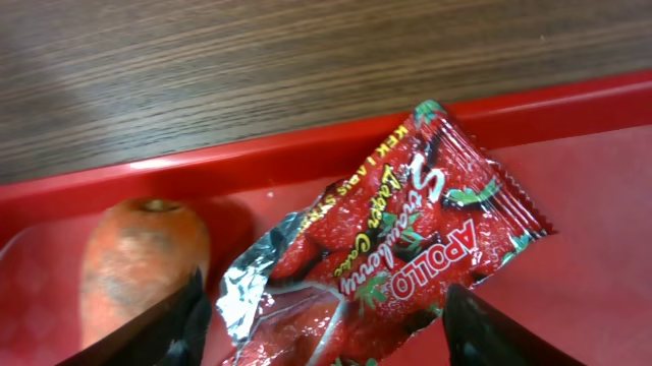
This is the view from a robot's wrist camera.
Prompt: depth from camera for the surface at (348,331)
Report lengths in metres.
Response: The depth is 0.097 metres.

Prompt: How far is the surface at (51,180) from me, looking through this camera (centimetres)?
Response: Close to 11.0 centimetres.

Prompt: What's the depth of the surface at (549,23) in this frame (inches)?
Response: The surface at (549,23) sits about 4.3 inches away.

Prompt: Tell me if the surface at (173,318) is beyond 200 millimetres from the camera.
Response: no

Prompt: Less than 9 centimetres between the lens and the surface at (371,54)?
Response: no

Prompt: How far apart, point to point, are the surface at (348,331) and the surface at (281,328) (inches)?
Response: Best guess: 0.8 inches.

